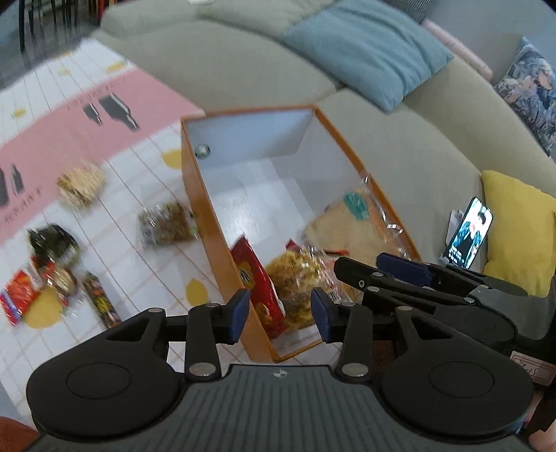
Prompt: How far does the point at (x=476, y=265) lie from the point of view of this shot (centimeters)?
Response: Around 43.6 centimeters

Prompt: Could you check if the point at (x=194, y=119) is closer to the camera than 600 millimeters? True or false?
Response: True

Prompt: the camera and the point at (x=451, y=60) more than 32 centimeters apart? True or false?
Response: True

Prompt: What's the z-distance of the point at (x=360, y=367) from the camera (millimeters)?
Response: Around 61 millimeters

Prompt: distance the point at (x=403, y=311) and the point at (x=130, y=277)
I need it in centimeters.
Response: Around 30.7 centimeters

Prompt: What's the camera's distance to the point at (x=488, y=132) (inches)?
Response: Around 24.3 inches

